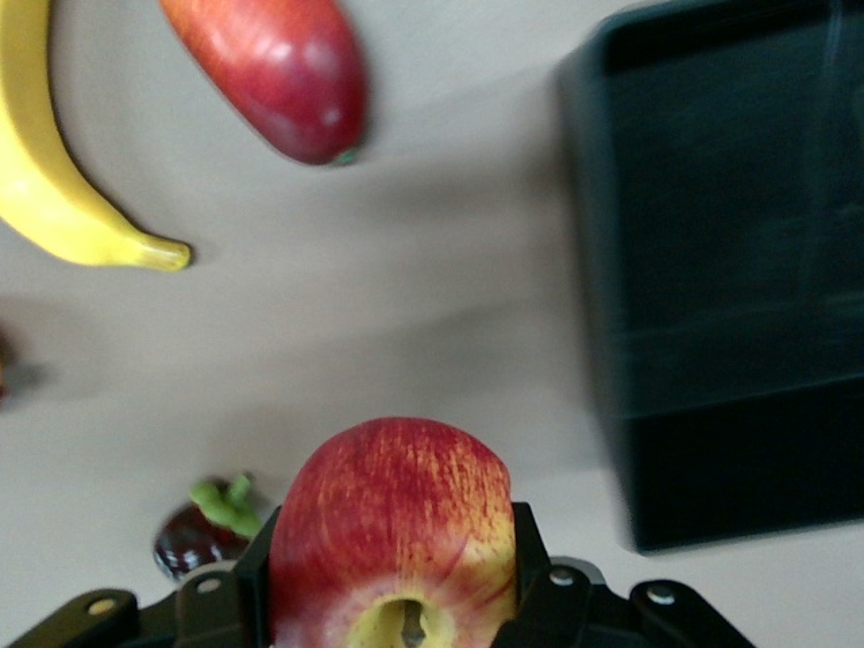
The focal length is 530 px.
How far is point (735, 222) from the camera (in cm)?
28.3
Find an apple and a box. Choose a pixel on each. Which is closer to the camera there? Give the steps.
Apple: at (394, 543), depth ≈ 12.2 cm
Box: at (712, 115), depth ≈ 26.0 cm
Comparison: 12.2 < 26.0
Answer: apple
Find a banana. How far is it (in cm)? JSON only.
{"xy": [49, 201], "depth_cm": 24.8}
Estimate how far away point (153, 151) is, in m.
0.267
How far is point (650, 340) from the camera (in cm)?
31.5
